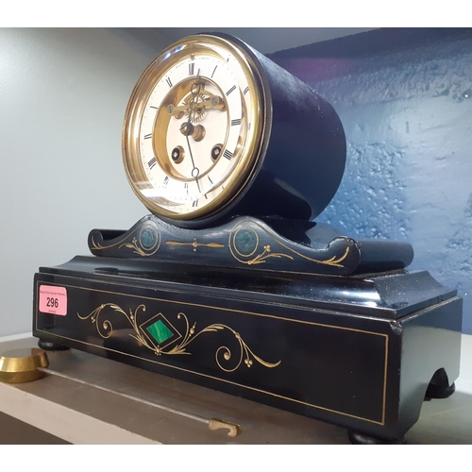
### From this vantage point, how far off is the brass bezel? Round it.
49 centimetres

### I want to know how far the bun foot near (x=370, y=439) is from the camera. Round it.
41 centimetres

### Is the point at (x=286, y=177) farther from the camera than the point at (x=295, y=330), or is it the other way around?
the point at (x=286, y=177)

